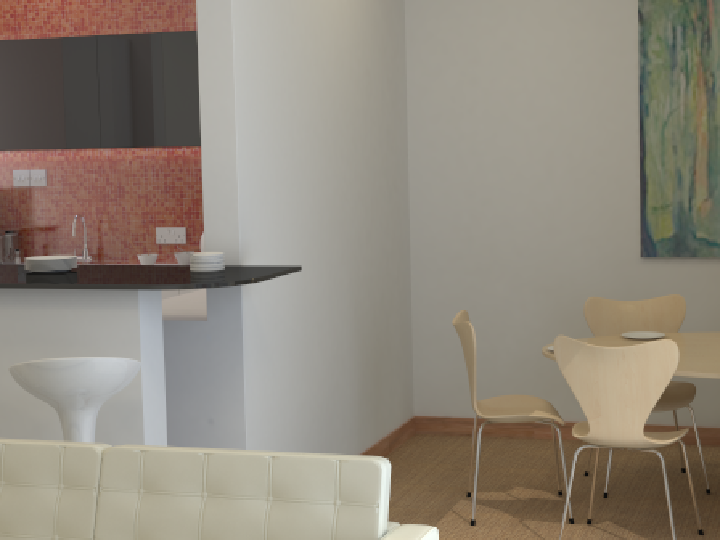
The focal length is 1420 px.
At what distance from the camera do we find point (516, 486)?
7.00 m

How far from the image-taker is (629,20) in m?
7.68

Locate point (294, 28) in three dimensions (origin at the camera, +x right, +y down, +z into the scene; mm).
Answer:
(-293, -1090, 6401)

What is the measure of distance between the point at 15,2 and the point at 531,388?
3962 millimetres

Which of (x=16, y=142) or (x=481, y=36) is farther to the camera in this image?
(x=16, y=142)

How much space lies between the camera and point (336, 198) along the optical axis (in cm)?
696

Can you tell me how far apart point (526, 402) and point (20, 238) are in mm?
3800

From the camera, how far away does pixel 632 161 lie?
775cm

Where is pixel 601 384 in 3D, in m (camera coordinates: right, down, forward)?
(0.98, 0.46, 5.74)

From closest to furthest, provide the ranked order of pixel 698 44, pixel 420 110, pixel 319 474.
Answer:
pixel 319 474
pixel 698 44
pixel 420 110

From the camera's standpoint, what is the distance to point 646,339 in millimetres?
6785

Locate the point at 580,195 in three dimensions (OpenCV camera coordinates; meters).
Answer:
(1.22, -0.41, 7.85)

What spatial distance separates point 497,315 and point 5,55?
3.31 metres

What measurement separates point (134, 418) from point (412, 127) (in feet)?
10.8

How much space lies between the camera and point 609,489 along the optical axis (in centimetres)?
688

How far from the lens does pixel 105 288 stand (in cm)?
521

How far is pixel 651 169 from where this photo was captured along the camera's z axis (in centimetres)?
770

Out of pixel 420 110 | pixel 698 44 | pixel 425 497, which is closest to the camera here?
pixel 425 497

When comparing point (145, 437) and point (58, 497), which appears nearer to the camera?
point (58, 497)

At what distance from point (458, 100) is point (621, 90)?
2.99ft

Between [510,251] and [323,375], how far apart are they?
5.57ft

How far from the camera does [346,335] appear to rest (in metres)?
7.11

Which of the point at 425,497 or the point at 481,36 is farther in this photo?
the point at 481,36
